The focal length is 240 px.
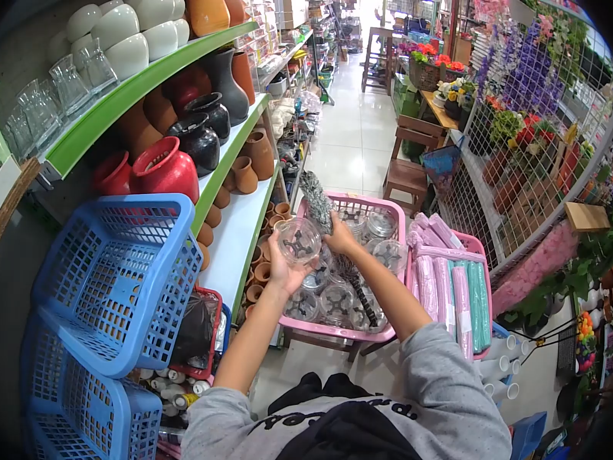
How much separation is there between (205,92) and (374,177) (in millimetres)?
1689

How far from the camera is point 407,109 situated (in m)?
2.194

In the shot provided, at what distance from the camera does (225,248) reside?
0.931m

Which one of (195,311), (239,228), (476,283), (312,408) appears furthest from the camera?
(239,228)

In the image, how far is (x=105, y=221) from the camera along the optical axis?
420mm

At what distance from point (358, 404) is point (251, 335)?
21.2 cm

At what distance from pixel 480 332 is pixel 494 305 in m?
0.358

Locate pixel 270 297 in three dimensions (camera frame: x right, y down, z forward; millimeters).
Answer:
(-64, 121, 403)

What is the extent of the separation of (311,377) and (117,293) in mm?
1103

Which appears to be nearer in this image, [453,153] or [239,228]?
[239,228]

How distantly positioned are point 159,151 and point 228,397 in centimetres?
52.5

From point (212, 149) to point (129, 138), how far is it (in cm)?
22.8

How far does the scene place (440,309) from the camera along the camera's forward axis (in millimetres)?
550

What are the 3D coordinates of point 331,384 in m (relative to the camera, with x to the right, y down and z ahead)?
(0.148, 0.838, 1.070)

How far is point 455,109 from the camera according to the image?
1.296 meters

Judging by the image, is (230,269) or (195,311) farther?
(230,269)

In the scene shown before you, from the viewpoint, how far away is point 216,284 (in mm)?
831

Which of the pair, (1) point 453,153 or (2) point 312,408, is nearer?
(2) point 312,408

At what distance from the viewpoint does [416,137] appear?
1.413 m

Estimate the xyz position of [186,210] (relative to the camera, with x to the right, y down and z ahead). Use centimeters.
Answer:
(-18.5, -3.1, 32.8)

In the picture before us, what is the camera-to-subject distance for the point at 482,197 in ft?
3.195

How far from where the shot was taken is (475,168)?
3.387 ft

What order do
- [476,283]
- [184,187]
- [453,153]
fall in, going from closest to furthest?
[184,187] < [476,283] < [453,153]
